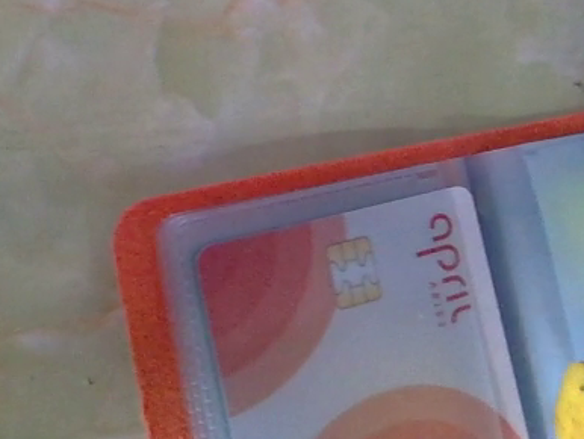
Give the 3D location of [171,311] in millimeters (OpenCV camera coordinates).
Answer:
(-21, 16, 106)

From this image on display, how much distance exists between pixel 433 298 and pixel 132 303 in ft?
0.184

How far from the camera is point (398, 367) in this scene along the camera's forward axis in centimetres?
11.4

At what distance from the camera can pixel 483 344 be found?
0.118 metres

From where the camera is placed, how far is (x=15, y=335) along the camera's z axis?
10.4cm

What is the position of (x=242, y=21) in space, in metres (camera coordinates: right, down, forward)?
(-0.010, -0.040, 0.117)

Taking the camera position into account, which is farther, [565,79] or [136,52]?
[565,79]

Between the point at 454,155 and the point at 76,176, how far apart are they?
0.246 ft

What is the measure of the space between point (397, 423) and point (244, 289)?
38 mm

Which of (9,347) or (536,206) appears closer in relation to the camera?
(9,347)

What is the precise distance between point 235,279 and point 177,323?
1.3cm

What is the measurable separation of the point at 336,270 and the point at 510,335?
1.49 inches

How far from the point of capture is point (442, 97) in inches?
5.07

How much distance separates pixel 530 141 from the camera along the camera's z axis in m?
0.128

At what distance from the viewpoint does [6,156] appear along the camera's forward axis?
10.4 cm

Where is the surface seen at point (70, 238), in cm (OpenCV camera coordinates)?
(-4.1, 0.3, 10.7)

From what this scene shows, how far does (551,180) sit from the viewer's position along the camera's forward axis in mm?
126

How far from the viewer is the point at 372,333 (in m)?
0.113

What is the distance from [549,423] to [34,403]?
9.7 centimetres

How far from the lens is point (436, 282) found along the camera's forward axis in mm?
116
